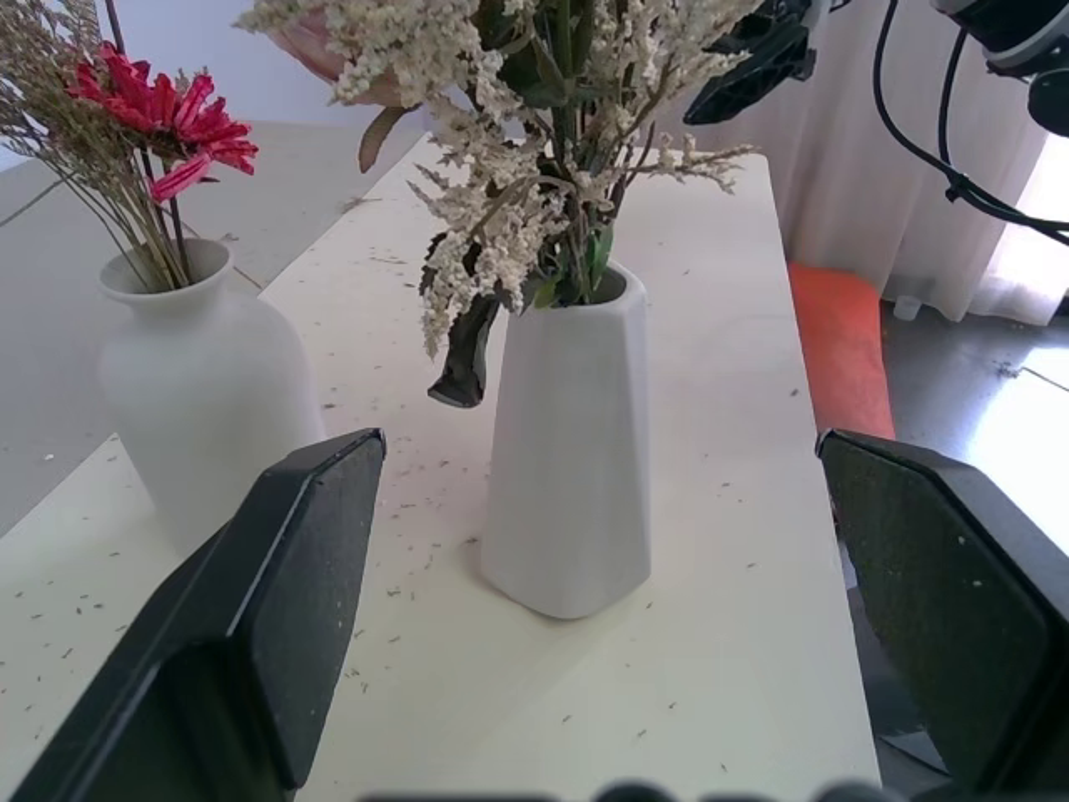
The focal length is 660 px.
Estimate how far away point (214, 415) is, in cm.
23.8
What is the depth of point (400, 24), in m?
0.11
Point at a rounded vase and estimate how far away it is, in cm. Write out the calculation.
Pixel: (201, 391)
Edges: (112, 425), (295, 331)
Size in the image = sqrt((295 - 112)^2 + (425 - 331)^2) = 206 px
Real size ≈ 7.4 cm
Depth = focal length * real size / size in the image = 660 * 7.4 / 206 = 23.7 cm
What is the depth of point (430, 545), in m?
0.31
